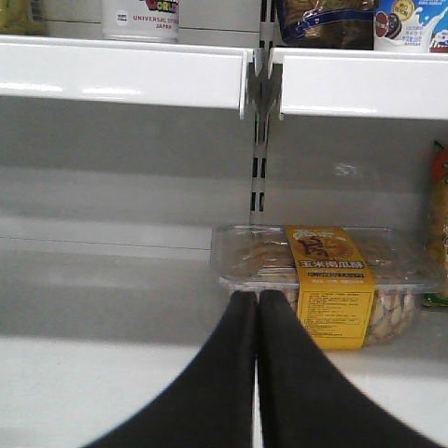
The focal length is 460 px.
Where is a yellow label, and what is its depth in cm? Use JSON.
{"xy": [328, 281], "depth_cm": 43.6}
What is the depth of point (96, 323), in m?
0.513
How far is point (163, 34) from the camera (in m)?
0.308
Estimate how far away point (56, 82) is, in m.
0.246
